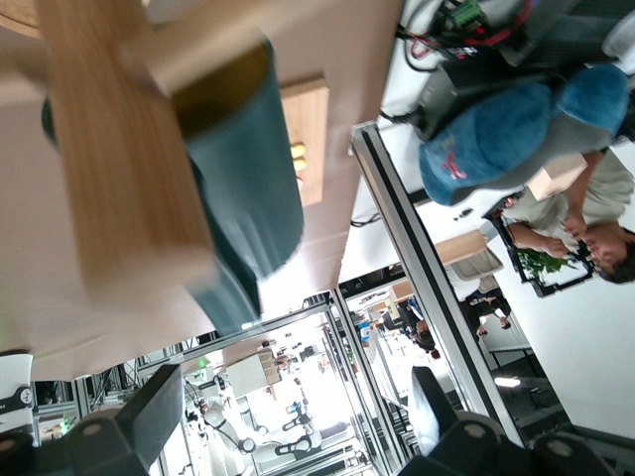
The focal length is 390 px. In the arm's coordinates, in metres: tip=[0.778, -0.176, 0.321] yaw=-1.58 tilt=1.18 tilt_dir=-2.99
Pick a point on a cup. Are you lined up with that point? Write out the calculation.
Cup: pixel (243, 189)
Where the gripper would land if lowered vertically: above the picture
Error right in the picture ≈ 0.009 m
Error up in the picture ≈ 0.061 m (measured in the arm's xy plane; from this camera angle, the point appears below the landing spot)
Picture right, in the arm's axes = (cos(yaw), sin(yaw)) = (cos(-1.58), sin(-1.58)) = (-0.009, -1.000)
Picture up, in the arm's axes = (-sin(yaw), cos(yaw)) = (1.000, -0.009)
Move = error right × picture right + error up × picture up = 0.009 × (-0.009, -1.000) + 0.061 × (1.000, -0.009) = (0.061, -0.010) m
Target = tip + move = (0.778, -0.176) + (0.061, -0.010) = (0.839, -0.186) m
Distance to move = √(0.061² + (-0.010)²) = 0.062 m
Lined up (within 0.02 m)? 0.062 ≥ 0.02, so no
